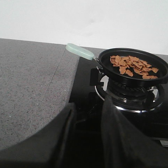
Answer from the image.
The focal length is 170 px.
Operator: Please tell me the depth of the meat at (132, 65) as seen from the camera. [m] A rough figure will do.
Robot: Looks like 0.41 m.
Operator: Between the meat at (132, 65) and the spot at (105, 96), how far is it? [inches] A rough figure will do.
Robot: About 4 in apart.
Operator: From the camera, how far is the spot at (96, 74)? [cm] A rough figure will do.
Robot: Somewhere near 41 cm.
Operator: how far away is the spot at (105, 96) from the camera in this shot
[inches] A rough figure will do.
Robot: The camera is 16 in from the spot at (105, 96).
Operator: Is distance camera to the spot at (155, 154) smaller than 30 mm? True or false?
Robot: false
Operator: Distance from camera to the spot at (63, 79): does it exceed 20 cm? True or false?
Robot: true
